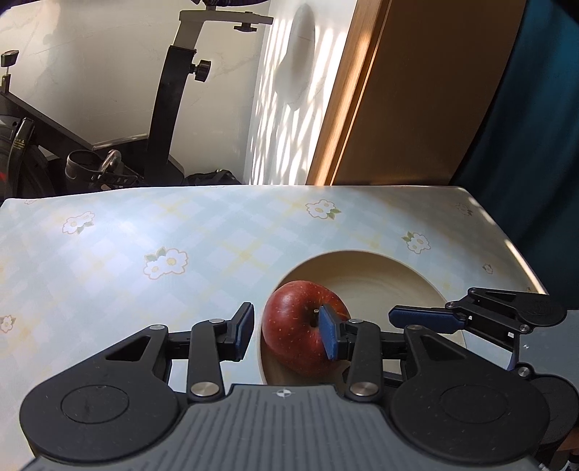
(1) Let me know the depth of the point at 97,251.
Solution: 232 mm
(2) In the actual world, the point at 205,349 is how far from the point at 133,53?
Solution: 901 mm
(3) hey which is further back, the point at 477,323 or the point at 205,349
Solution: the point at 477,323
